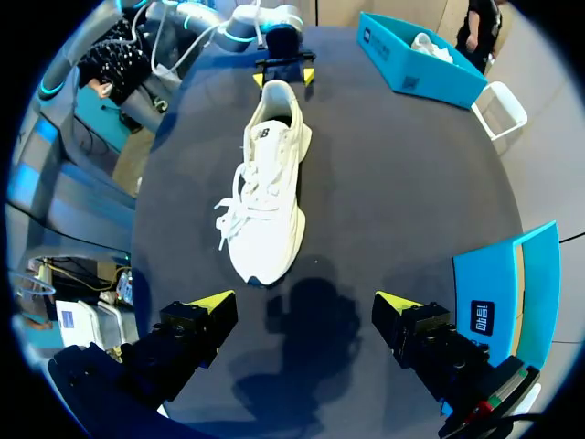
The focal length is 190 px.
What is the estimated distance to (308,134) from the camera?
1.039 ft

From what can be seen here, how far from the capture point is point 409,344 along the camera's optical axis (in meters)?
0.07

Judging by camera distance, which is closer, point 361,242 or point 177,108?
point 361,242

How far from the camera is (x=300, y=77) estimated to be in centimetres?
38.4

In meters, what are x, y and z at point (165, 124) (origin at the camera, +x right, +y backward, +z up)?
(-0.388, -0.375, 0.278)

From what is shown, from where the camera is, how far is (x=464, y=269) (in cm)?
25.5

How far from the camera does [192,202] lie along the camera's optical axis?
0.31 m

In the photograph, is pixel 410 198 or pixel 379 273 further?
pixel 410 198

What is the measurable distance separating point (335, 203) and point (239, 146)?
214 mm

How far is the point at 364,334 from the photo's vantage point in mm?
248

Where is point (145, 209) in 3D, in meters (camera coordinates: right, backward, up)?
(-0.350, -0.313, 0.033)

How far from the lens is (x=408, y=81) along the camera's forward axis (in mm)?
322

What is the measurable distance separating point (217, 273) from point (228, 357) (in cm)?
14.4

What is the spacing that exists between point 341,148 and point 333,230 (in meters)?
0.15

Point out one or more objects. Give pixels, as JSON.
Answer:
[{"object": "laces", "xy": [239, 205]}]

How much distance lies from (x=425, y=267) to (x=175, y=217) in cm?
45.2

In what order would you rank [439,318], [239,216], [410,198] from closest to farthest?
[439,318]
[239,216]
[410,198]

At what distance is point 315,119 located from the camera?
34.3 centimetres
